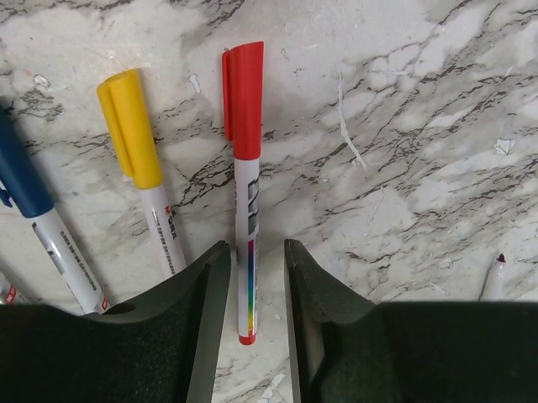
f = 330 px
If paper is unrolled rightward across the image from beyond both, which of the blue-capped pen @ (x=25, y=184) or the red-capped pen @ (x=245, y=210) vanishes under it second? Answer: the red-capped pen
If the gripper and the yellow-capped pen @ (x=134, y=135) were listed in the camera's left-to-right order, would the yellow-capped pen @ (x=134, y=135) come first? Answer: yes
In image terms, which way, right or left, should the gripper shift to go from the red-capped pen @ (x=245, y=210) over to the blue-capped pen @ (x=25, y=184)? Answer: left
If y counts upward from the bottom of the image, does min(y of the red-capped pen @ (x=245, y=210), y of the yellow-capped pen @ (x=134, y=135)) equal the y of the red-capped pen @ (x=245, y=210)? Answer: yes
